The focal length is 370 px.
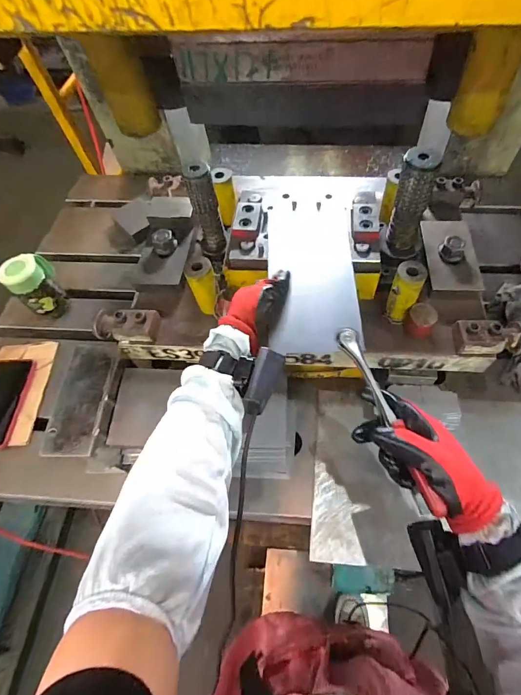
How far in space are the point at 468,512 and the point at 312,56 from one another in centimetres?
42.8

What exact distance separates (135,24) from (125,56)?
233 millimetres

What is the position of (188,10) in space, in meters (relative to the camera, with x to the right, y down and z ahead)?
(-0.020, -0.098, 0.104)

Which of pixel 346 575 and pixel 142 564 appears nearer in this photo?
pixel 142 564

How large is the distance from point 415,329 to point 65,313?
0.72 m

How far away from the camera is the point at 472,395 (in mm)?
632

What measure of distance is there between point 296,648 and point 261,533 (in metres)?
0.85

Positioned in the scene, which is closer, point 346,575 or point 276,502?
point 276,502

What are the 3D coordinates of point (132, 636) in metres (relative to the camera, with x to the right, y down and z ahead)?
(-0.074, 0.170, 0.234)

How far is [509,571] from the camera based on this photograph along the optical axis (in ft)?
1.03

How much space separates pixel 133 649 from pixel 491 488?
0.31 m

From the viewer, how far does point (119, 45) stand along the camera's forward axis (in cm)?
28.0

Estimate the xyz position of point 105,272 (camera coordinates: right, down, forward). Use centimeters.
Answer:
(-34.5, -17.3, 85.8)

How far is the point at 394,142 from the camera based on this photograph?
1.60 m

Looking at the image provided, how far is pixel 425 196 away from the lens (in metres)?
0.46

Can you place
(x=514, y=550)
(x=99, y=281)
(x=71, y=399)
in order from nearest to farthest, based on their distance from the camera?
(x=514, y=550) < (x=71, y=399) < (x=99, y=281)

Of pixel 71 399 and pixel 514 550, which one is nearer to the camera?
pixel 514 550

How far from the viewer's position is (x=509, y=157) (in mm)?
817

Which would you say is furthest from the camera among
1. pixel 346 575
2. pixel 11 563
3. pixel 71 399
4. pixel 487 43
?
pixel 11 563

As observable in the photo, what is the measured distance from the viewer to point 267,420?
0.60 m

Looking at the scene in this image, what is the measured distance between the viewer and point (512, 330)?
1.618 feet

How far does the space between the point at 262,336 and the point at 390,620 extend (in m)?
1.14

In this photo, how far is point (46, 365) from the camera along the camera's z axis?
745 millimetres
